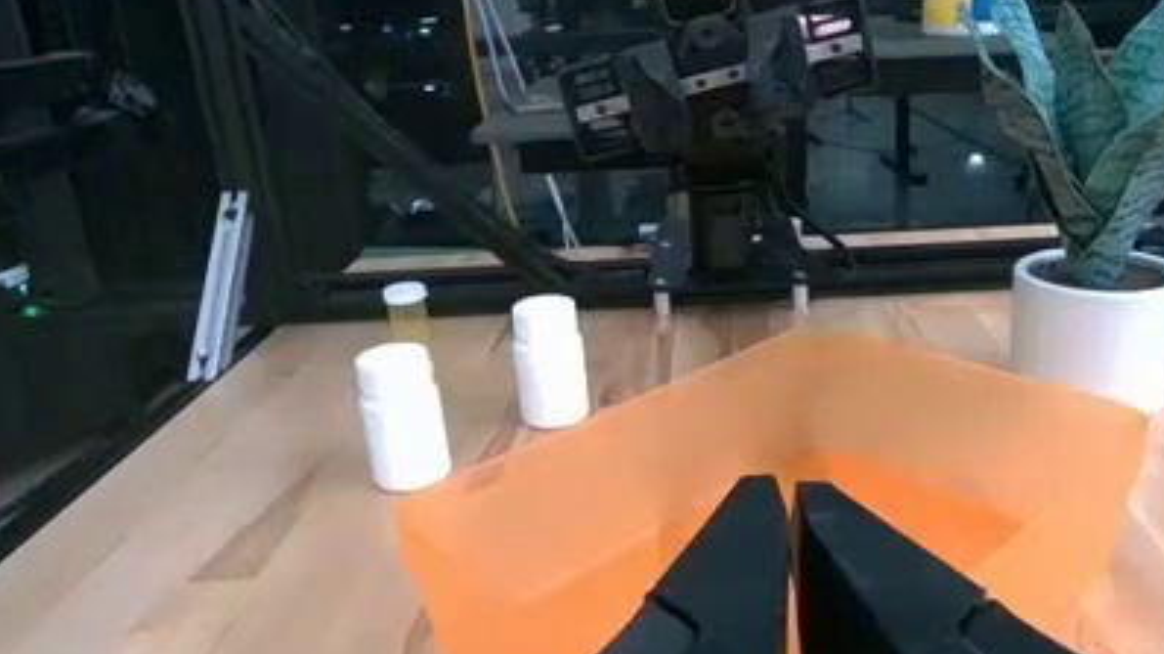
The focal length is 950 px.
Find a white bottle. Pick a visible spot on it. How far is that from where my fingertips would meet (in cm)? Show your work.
Where the fingertips would meet: pixel (798, 512), depth ≈ 10.9 cm
White bottle: pixel (552, 359), depth ≈ 53.9 cm
Forward = object depth − fingertip depth = 53.9 − 10.9 = 43.0 cm
Right of the fingertips ≈ -9.7 cm
Down from the fingertips ≈ -1.3 cm
Distance = √(forward² + right² + down²) = √(43.0² + (-9.7)² + (-1.3)²) = 44.1 cm
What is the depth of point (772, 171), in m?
0.708
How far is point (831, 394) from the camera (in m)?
0.494
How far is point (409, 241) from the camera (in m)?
0.812
